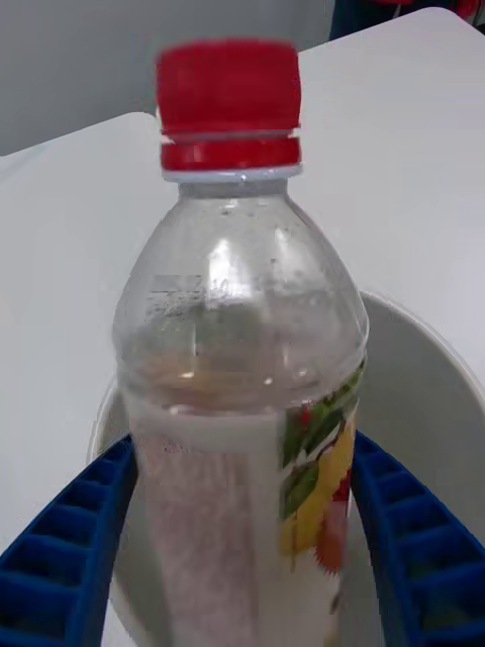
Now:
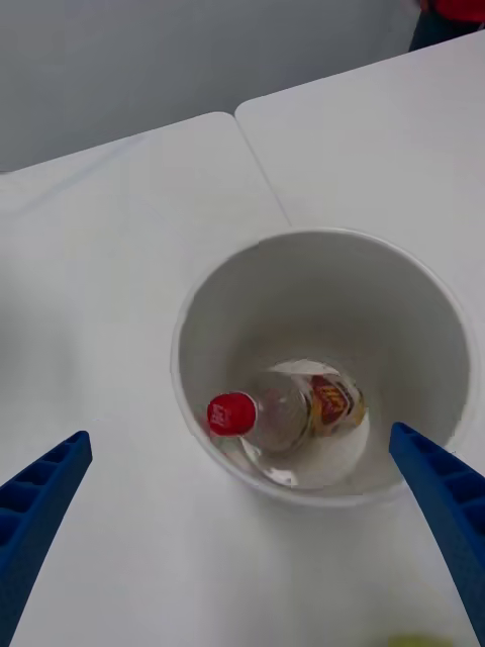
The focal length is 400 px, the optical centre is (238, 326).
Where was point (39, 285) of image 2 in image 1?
out of view
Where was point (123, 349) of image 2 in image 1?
[45, 419]
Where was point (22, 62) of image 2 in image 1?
out of view
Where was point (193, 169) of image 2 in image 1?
[112, 183]
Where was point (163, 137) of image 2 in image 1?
[72, 147]
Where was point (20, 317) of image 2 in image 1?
out of view
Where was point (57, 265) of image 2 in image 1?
out of view
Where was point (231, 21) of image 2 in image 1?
[143, 7]
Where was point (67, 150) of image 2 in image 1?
out of view
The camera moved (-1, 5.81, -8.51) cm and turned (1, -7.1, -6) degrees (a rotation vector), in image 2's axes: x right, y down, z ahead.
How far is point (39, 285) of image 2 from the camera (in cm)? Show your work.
In image 1: out of view, so can't triangulate
Depth ≈ 59.4 cm
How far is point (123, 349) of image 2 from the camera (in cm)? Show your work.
In image 1: (45, 419)
Lens distortion: small
With the camera's turn undone = (45, 419) rotated by (-1, 7.1, 6) degrees = (94, 404)
Disparity in y = 404 − 349 = 55 px
Pixels from centre = 404 − 326 = 78 px
Depth = (focal length × move down − pixels from centre × move ahead) ÷ disparity = (400 × 5.81 − 78 × (-8.51)) ÷ 55 = (2324 − (-663.78)) ÷ 55 = 2987.78 ÷ 55 = 54.3 cm
